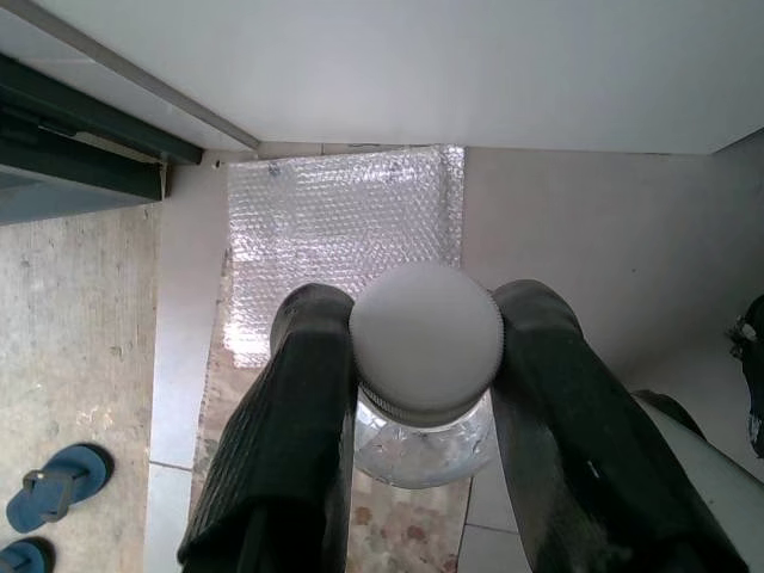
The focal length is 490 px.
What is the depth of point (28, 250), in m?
0.85
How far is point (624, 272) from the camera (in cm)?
58.8
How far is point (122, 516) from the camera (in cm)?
84.0
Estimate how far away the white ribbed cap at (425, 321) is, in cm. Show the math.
Real size ~ 2.9 cm
Edges: (415, 264), (443, 423)
Size in the image = sqrt((443 - 415)**2 + (423 - 264)**2) = 161 px
Distance from the camera = focal length * real size / size in the image = 490 * 2.9 / 161 = 8.8 cm
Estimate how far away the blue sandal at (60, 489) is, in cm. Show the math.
Real size ~ 8.1 cm
Edges: (44, 466), (71, 504)
Size in the image = sqrt((71 - 44)**2 + (504 - 466)**2) = 47 px
Distance from the camera = focal length * real size / size in the image = 490 * 8.1 / 47 = 84.4 cm
